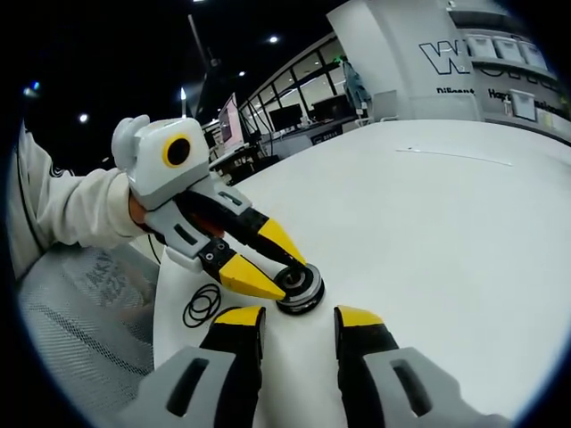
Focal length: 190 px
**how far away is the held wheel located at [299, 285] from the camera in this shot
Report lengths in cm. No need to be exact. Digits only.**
14

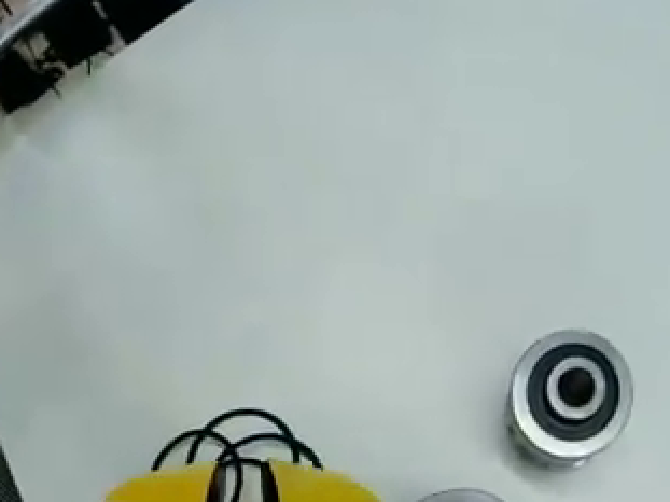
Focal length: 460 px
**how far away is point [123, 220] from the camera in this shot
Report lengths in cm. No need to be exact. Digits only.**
26

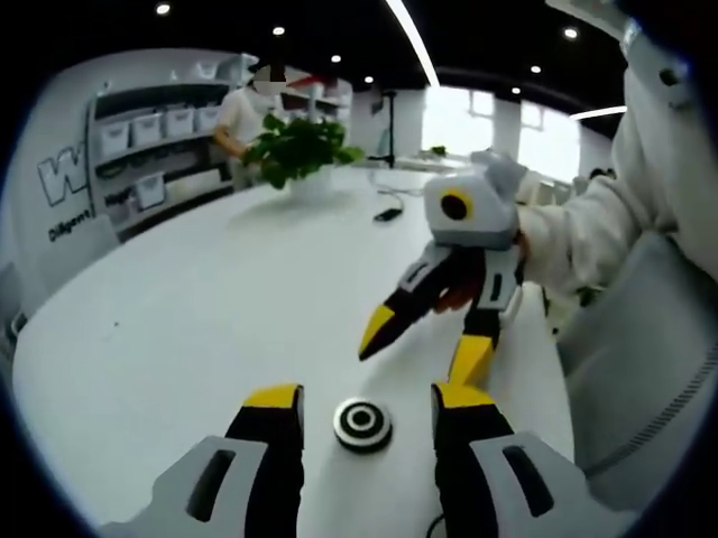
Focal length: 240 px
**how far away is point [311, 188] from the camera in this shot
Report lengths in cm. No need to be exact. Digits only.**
70

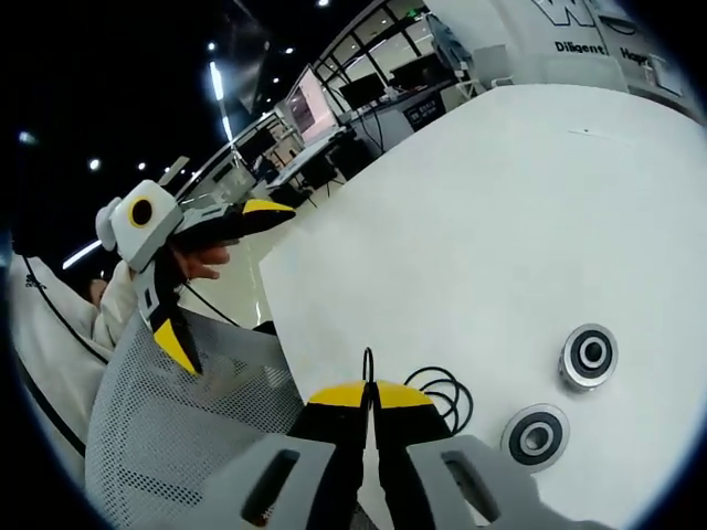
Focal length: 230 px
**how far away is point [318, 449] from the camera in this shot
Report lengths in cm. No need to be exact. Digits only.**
5

